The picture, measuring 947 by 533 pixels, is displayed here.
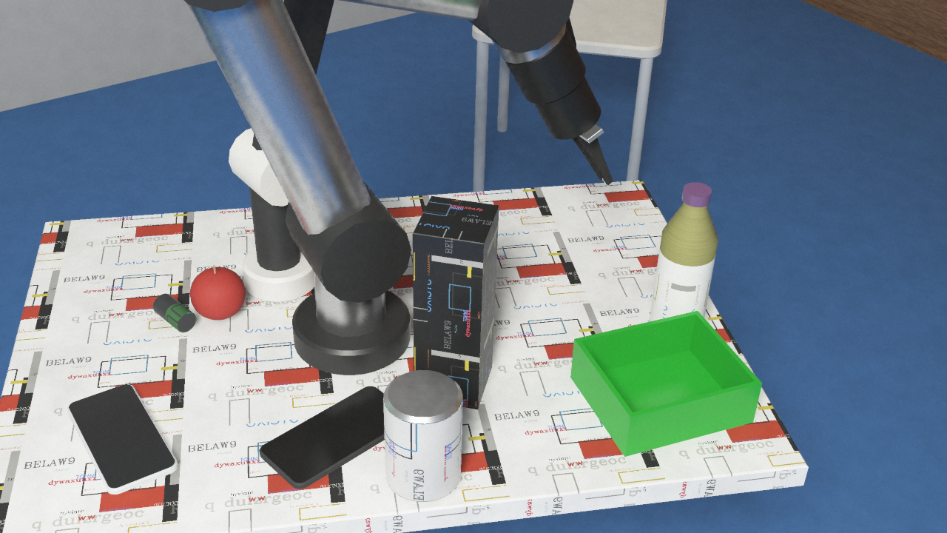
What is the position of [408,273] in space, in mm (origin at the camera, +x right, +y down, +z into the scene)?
(-81, 9, 1381)

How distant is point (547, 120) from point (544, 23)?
138 mm

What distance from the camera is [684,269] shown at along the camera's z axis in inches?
47.52

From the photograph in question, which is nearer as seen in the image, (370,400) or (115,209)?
(370,400)

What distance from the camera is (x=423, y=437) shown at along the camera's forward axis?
1018 mm

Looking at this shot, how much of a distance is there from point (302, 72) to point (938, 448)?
1.611 meters

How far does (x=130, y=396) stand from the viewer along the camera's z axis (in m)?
1.173

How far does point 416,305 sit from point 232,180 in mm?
1869

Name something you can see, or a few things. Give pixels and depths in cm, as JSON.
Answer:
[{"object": "bin", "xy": [661, 378], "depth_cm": 122.4}, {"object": "can", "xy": [422, 435], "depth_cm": 101.7}]

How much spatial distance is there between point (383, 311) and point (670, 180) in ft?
5.991

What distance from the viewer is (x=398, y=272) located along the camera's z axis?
117.7cm

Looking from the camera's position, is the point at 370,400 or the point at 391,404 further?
the point at 370,400

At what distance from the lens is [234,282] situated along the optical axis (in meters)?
1.272

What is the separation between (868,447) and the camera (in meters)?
2.129

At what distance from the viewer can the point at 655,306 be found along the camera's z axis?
1261 mm

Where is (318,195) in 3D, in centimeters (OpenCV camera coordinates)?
(-15.3, -7.0, 110.1)

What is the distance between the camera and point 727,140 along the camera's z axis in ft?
10.242

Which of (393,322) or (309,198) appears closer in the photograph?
(309,198)
